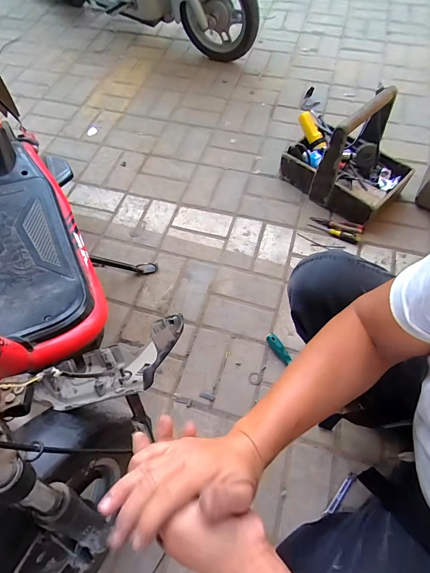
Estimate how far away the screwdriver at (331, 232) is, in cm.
99.5
